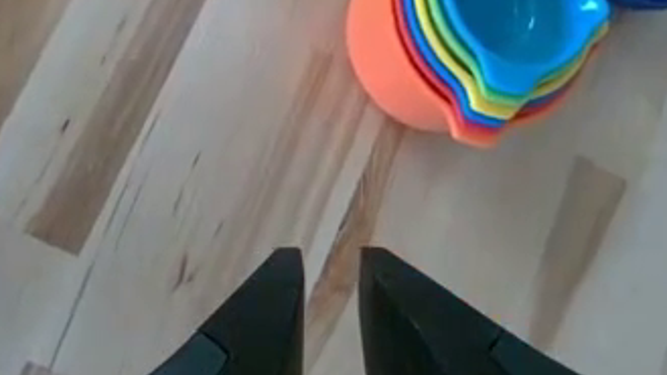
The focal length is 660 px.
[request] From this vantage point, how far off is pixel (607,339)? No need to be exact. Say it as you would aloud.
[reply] Three hundred fifteen millimetres.
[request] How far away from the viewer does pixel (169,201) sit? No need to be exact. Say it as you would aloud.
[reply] Two hundred forty-five millimetres.
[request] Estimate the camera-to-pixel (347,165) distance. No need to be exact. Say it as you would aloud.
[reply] Two hundred seventy-two millimetres.
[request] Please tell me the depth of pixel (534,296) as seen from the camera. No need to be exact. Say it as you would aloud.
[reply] Three hundred two millimetres.
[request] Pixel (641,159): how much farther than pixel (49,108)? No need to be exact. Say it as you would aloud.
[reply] Ninety-seven millimetres.
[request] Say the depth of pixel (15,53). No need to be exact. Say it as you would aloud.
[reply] Two hundred twenty-seven millimetres.
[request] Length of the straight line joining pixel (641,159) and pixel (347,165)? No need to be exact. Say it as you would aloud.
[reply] One hundred fifty-three millimetres.
